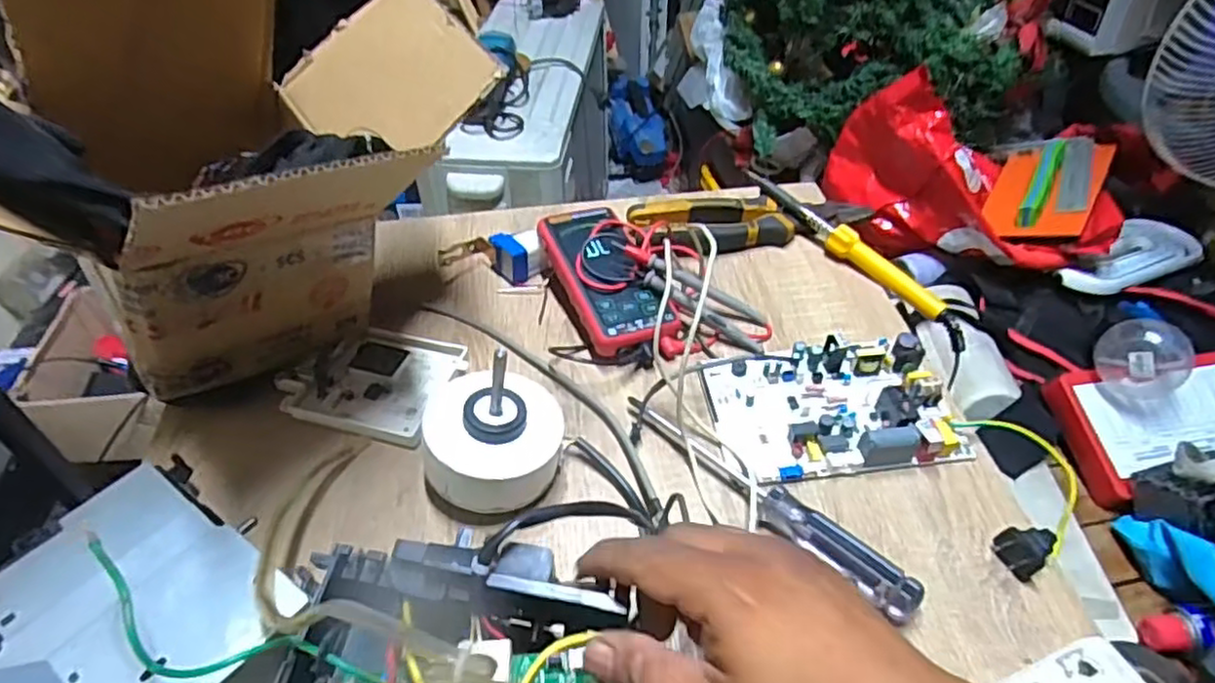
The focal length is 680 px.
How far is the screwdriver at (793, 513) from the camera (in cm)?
45.0
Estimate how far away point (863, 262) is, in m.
0.616
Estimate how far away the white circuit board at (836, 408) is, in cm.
49.9
